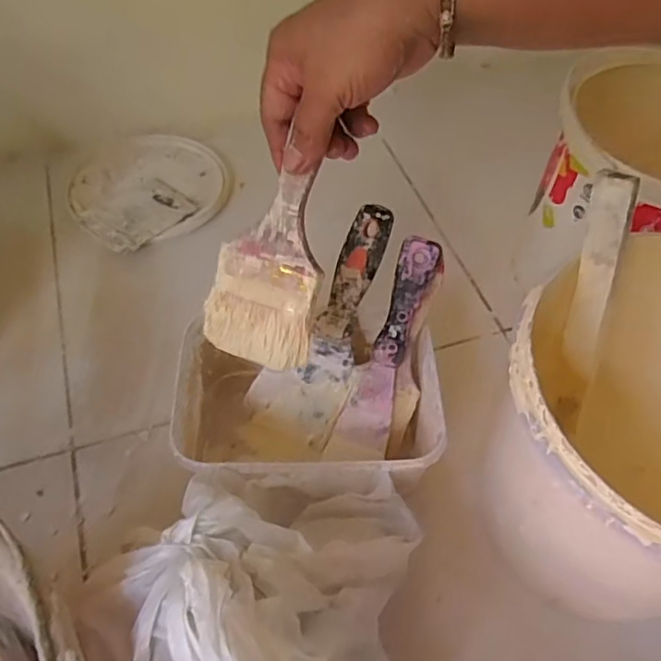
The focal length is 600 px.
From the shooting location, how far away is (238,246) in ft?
1.242

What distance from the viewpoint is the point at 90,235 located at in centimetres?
60.9

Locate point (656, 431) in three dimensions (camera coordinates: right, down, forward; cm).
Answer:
(23.6, 7.3, 43.6)

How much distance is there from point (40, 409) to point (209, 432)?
149mm

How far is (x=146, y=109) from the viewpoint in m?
0.737

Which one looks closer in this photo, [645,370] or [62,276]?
[645,370]

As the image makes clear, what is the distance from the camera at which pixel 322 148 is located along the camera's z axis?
34.5 centimetres

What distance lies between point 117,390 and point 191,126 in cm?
40.1

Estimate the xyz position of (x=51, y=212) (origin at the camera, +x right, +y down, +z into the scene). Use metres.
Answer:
(-0.305, -0.128, 0.656)

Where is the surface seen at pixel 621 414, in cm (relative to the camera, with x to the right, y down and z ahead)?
(21.7, 6.3, 44.9)

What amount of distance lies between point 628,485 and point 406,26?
0.353 m

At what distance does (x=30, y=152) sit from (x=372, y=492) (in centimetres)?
56.1

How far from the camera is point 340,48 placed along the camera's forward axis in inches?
11.48

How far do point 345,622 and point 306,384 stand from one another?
0.210 metres

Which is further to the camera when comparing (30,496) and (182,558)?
(30,496)

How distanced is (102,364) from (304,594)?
32.6 centimetres

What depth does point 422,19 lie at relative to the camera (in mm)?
288

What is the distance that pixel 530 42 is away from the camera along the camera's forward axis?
12.09 inches

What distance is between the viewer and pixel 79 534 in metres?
0.455

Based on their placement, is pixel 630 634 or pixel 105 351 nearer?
pixel 630 634

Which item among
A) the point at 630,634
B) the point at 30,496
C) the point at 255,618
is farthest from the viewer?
the point at 30,496

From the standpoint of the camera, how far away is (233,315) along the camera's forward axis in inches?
15.22

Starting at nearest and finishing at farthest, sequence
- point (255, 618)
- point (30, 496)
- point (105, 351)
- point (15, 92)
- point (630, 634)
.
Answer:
point (255, 618), point (630, 634), point (30, 496), point (105, 351), point (15, 92)
